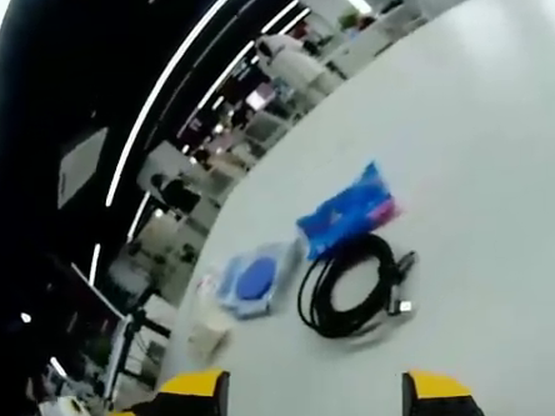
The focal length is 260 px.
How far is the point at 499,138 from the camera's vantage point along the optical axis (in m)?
0.192

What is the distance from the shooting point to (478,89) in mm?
265

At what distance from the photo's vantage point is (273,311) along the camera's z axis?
1.091 feet

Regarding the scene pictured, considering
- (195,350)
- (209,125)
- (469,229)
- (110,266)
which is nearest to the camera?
(469,229)

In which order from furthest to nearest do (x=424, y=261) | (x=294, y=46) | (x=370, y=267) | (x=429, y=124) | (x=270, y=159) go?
(x=294, y=46) > (x=270, y=159) > (x=429, y=124) > (x=370, y=267) > (x=424, y=261)

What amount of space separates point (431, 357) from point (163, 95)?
573.0 cm

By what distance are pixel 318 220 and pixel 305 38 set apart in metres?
5.711

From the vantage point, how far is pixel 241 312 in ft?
1.266

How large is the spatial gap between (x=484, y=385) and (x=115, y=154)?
5250 mm

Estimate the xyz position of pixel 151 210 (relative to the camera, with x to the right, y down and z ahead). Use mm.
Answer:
(-2653, -28, 5149)

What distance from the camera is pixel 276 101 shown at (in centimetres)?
318.3

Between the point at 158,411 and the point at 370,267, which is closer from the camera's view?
the point at 158,411

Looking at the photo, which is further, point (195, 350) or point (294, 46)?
point (294, 46)

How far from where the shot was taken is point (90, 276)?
4.596 m

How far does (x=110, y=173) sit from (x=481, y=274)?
5441 millimetres

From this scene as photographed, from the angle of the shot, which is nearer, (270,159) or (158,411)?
(158,411)

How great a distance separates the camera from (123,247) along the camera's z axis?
488.1 cm

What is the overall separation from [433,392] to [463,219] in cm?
16.8

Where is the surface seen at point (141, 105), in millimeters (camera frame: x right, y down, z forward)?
(-2297, -1786, 3810)

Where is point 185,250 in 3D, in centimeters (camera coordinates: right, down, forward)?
(-168.0, 72.2, 456.4)

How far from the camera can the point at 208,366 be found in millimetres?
389

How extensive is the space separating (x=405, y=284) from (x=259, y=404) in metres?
0.205

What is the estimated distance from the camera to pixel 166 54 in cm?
347.1
